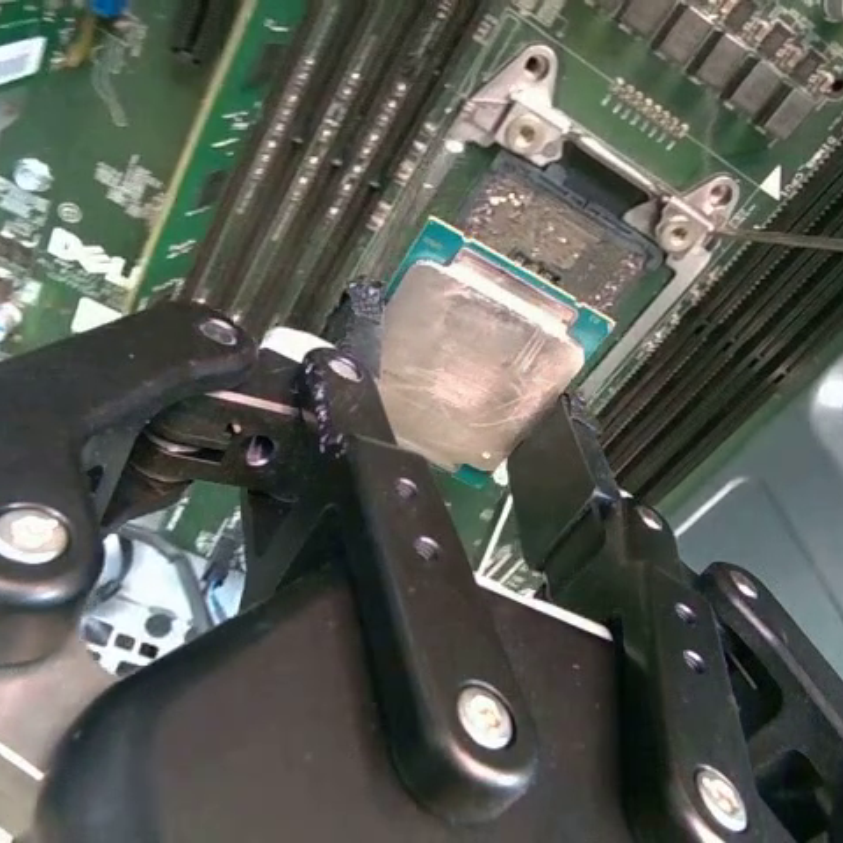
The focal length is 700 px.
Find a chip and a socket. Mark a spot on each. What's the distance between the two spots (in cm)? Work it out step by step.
Chip: pixel (478, 360), depth ≈ 14.4 cm
Socket: pixel (568, 220), depth ≈ 17.2 cm
Difference across the image ≈ 4.5 cm
Depth difference = 17.2 − 14.4 = 2.8 cm
Straight-line distance = √(difference across the image² + depth difference²) = √(4.5² + 2.8²) = 5.3 cm
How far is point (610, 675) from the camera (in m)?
0.085
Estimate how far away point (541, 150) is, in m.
0.162
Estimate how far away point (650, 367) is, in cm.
19.7
